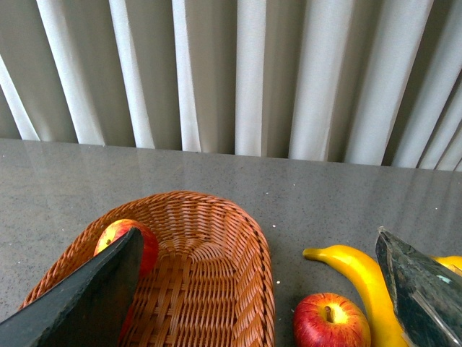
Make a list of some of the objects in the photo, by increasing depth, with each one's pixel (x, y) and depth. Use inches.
- red apple: [330, 319], 11.2 in
- brown wicker basket: [211, 283], 14.0 in
- white curtain: [358, 82], 23.7 in

